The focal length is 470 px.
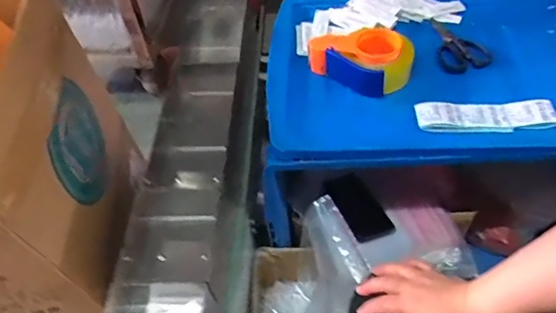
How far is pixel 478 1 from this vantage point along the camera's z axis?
3.111 feet

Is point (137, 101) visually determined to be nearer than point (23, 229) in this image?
No

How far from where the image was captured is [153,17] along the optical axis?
1526mm

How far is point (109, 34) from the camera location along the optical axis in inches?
50.44

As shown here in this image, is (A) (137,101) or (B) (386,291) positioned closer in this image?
(B) (386,291)

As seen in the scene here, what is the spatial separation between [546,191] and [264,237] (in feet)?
1.884

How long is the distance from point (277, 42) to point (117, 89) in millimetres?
717

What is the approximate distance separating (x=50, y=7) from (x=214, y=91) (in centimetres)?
34.0

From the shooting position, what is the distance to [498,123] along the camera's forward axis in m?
0.732

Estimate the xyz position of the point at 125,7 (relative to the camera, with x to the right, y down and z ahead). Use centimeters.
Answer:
(-38.7, -38.2, 120.5)

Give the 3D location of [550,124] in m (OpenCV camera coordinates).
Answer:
(0.428, -0.051, 0.718)

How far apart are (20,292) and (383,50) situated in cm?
70.6

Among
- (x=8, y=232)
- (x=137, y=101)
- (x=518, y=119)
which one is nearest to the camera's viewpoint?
(x=8, y=232)

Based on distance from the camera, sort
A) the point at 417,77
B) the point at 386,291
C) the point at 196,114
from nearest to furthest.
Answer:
the point at 386,291, the point at 417,77, the point at 196,114

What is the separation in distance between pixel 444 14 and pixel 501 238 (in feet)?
1.603

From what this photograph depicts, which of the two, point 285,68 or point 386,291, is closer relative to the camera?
point 386,291

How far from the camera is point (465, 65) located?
0.820 metres

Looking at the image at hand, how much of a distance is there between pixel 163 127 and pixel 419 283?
0.570 m

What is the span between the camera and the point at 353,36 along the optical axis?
799mm

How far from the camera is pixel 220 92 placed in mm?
1009

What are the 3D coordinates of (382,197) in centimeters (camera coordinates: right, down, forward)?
(23.9, 9.2, 105.4)

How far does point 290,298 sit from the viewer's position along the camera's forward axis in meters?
0.950

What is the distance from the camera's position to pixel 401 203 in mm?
1051
